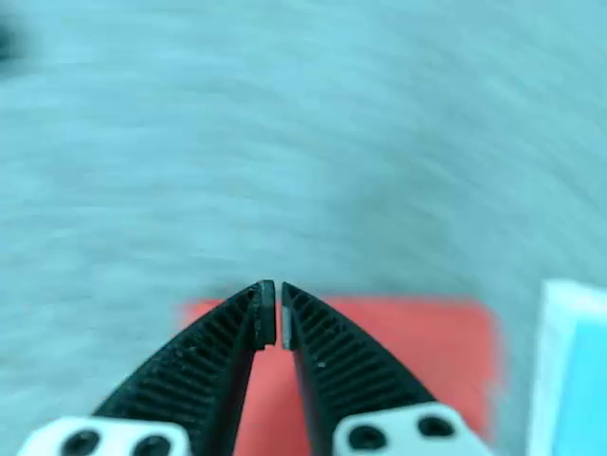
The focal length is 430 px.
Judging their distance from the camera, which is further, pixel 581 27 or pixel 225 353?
pixel 581 27

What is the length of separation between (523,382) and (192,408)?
0.25 metres

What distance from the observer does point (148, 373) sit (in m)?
0.09

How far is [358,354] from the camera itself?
95 mm

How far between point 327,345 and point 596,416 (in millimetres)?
235

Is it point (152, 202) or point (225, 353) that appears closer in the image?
point (225, 353)

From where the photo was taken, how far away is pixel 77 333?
218 millimetres

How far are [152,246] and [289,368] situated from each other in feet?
0.32

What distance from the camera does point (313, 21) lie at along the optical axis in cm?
24.5

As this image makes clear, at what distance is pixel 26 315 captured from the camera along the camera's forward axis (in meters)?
0.21

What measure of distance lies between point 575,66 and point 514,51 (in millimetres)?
45

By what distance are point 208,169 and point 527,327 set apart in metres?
0.21

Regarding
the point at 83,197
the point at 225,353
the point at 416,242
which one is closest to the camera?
the point at 225,353

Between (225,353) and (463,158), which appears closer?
(225,353)

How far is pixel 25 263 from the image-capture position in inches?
8.42

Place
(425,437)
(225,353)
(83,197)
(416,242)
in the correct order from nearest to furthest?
(425,437)
(225,353)
(83,197)
(416,242)

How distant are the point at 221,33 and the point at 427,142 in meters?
0.13

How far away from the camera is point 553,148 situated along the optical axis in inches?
10.74

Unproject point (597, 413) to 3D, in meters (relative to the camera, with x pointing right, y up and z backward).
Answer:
(0.175, -0.109, -0.246)

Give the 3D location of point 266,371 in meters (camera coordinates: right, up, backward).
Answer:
(-0.014, -0.080, -0.233)

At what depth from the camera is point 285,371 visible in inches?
9.22

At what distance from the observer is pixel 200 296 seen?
0.23 metres

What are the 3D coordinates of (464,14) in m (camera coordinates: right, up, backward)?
(0.104, 0.127, -0.263)
